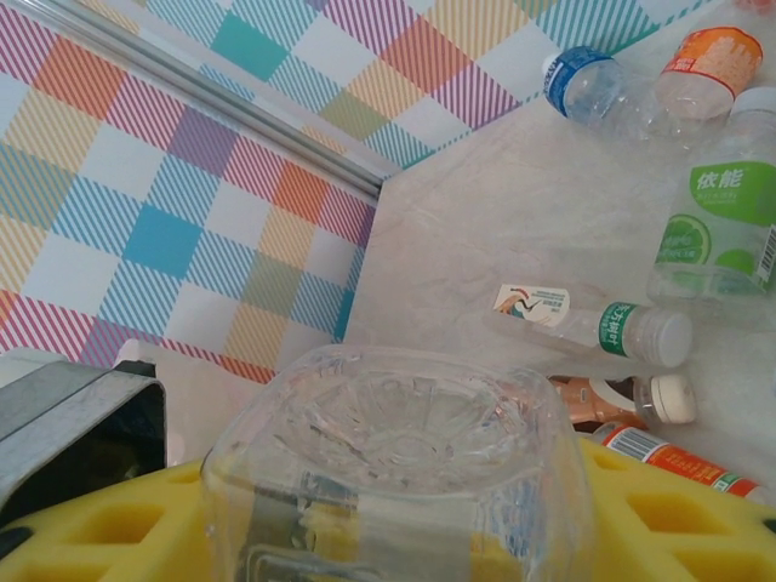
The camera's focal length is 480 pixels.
Operator: What is the current distance between the fingertips and the bottle @ x=718, y=60? Roughly is fine.
Robot: About 41 cm from the bottle @ x=718, y=60.
